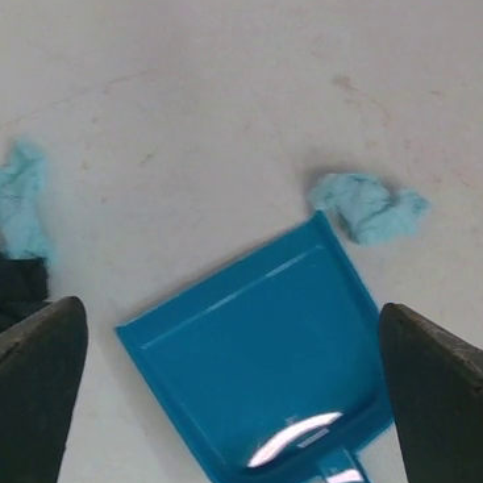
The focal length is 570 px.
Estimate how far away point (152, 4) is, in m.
0.336
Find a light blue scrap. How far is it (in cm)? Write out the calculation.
Location: (381, 215)
Endpoints: (312, 189), (417, 228)
Apparent span = sqrt((417 - 312)^2 + (228 - 189)^2) = 112 px
Real span: about 5.9 cm
Depth = focal length * real span / apparent span = 570 * 5.9 / 112 = 30.0 cm
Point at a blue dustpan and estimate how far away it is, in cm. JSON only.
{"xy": [253, 349], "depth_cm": 30.3}
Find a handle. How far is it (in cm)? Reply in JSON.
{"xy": [341, 471], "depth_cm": 27.9}
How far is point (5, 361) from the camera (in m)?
0.101
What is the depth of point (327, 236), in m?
0.311
